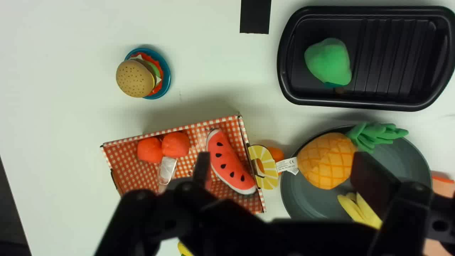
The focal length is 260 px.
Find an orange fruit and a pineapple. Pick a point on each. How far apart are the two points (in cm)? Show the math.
Orange fruit: at (149, 145), depth: about 51.2 cm
Pineapple: at (326, 155), depth: about 41.0 cm
Difference across the image: about 30.9 cm
Depth difference = 51.2 - 41.0 = 10.2 cm
Distance = sqrt(difference across the image^2 + depth difference^2) = sqrt(30.9^2 + 10.2^2) = 32.5 cm
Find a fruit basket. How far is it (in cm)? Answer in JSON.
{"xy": [133, 171], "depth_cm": 52.0}
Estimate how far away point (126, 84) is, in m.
0.438
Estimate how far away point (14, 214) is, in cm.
185.9
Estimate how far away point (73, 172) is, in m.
0.634
